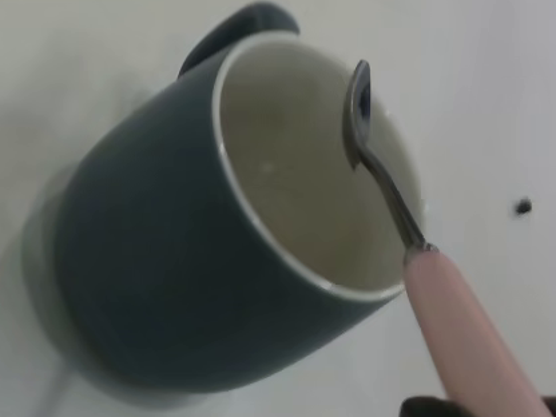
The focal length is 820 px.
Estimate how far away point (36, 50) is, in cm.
30.7
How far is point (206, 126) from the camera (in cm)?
20.4
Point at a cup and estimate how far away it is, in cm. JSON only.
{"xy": [225, 243], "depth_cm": 20.5}
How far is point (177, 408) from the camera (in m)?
0.28
